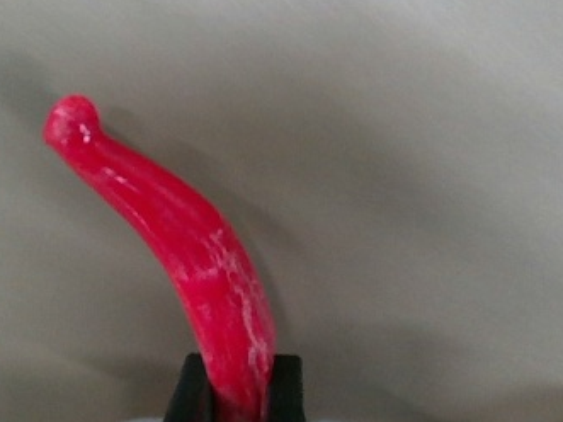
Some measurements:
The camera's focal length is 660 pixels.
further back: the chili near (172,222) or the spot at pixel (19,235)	the spot at pixel (19,235)
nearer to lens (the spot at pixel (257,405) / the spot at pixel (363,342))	the spot at pixel (257,405)
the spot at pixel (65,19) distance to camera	142 millimeters
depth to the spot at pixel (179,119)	150 millimeters
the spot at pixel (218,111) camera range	150 millimeters
